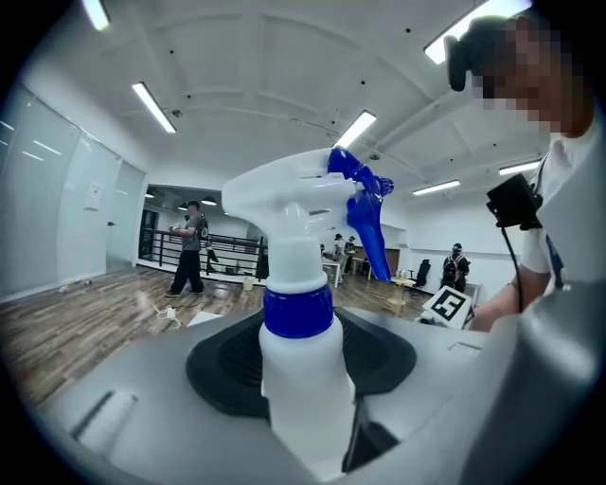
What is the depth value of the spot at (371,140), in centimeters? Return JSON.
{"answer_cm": 246.0}

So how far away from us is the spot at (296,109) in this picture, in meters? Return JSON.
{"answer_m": 2.103}

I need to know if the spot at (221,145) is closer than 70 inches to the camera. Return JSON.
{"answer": false}

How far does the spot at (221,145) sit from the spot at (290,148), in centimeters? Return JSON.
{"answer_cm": 171.2}

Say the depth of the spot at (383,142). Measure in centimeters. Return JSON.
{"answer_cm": 231.8}

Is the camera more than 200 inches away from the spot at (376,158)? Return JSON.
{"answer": false}

